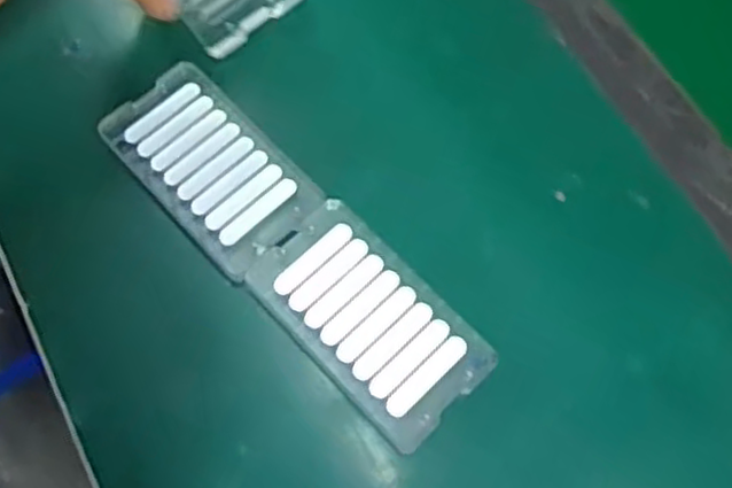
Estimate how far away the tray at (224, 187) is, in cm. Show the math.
Edges: (142, 94), (280, 241)
Actual size ≈ 11.2 cm
Apparent size = √((280 - 142)² + (241 - 94)²) = 202 px
Focal length ≈ 830 px
Distance = focal length × actual size / apparent size = 830 × 11.2 / 202 = 46.0 cm
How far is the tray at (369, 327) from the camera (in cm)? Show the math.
Edges: (265, 251), (437, 425)
Actual size ≈ 12.6 cm
Apparent size = √((437 - 265)² + (425 - 251)²) = 245 px
Distance = focal length × actual size / apparent size = 830 × 12.6 / 245 = 42.7 cm
